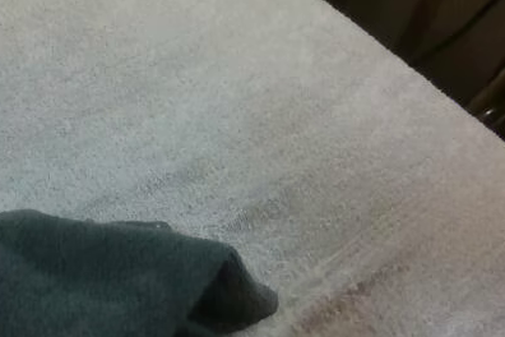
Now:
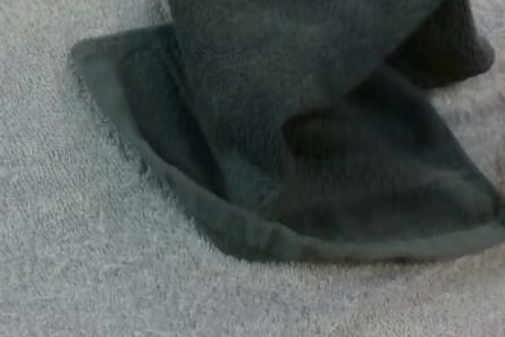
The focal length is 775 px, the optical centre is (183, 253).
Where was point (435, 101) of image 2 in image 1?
out of view
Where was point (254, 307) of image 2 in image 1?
out of view
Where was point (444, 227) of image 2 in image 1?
out of view
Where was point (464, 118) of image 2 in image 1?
out of view
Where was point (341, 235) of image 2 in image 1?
out of view
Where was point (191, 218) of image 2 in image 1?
out of view
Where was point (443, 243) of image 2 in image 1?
out of view
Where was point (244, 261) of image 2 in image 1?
out of view
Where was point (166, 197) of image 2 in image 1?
out of view
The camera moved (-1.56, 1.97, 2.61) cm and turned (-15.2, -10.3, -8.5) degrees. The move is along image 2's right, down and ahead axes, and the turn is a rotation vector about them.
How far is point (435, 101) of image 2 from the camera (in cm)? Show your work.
Match in image 1: out of view, so can't triangulate
Depth by eye ≈ 35.0 cm
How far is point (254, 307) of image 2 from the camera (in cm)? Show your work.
Match in image 1: out of view, so can't triangulate
Depth by eye ≈ 30.1 cm
